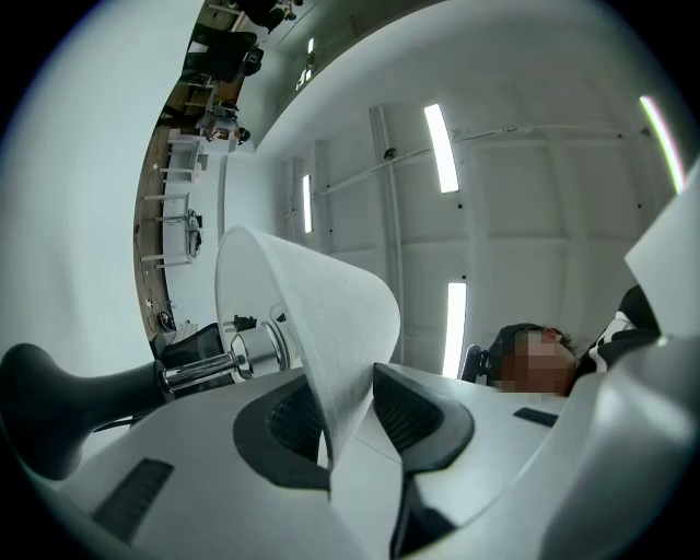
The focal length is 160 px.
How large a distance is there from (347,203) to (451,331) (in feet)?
10.016

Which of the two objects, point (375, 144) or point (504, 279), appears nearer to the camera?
point (504, 279)

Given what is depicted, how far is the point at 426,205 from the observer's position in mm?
2473

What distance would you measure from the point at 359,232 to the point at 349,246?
38.3 centimetres

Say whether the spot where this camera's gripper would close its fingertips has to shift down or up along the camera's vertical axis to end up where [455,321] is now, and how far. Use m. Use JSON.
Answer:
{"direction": "down", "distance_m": 0.395}

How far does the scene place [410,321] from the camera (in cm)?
290.8

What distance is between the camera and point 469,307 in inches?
89.20

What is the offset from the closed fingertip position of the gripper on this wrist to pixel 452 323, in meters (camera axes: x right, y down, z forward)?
(1.151, 0.425, 1.599)

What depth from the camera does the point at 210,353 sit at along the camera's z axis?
0.936 metres

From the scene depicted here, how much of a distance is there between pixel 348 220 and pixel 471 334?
10.368 feet

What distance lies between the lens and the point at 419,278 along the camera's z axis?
272.4 centimetres

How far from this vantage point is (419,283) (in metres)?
2.734

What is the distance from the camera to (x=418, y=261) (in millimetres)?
2705

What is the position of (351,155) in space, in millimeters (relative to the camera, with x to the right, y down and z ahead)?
(-7, -2718, 3043)

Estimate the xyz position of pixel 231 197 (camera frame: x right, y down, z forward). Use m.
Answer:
(-2.868, -2.016, 3.159)

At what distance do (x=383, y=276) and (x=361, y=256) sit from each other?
0.645 meters

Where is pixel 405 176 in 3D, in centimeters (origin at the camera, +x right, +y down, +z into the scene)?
(95.4, -189.1, 258.9)

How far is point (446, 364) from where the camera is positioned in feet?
5.828

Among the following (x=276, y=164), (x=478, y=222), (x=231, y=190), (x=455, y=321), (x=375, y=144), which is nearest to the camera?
(x=455, y=321)

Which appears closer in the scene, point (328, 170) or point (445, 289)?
point (445, 289)

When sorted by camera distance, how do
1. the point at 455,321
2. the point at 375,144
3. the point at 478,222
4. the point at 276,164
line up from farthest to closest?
the point at 276,164, the point at 375,144, the point at 478,222, the point at 455,321

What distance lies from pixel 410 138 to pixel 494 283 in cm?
283.7

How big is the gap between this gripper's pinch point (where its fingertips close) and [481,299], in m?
2.843

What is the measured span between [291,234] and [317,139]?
8.282ft

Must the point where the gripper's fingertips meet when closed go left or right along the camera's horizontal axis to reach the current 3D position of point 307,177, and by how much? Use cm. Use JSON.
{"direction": "left", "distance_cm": 93.3}

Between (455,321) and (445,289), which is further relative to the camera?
(445,289)

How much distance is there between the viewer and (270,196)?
3809 millimetres
